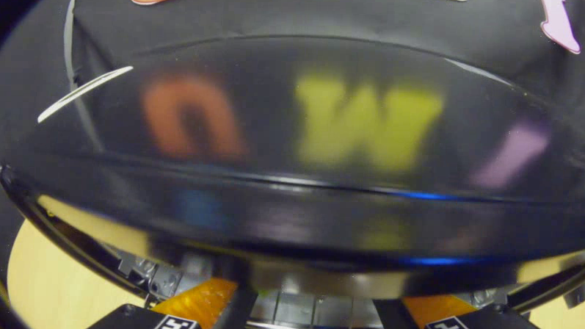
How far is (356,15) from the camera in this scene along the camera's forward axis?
33.4 centimetres

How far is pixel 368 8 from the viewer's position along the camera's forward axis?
323 mm

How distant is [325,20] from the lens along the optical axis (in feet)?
1.13

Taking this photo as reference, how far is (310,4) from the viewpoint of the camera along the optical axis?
324 millimetres

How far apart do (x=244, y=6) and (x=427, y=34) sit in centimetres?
34.9

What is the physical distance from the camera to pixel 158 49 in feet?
1.23

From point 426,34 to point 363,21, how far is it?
0.428 ft

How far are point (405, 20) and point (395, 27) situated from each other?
0.03 meters

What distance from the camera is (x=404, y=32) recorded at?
1.148 ft

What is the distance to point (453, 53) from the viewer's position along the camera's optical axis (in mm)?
351

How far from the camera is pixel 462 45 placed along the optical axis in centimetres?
33.2

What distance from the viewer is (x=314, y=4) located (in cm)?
32.4

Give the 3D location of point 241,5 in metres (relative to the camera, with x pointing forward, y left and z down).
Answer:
(0.328, 0.096, -0.325)

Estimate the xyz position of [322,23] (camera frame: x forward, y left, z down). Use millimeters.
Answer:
(348, -48, -283)

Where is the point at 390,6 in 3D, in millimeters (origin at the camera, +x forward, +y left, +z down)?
(316, -173, -337)
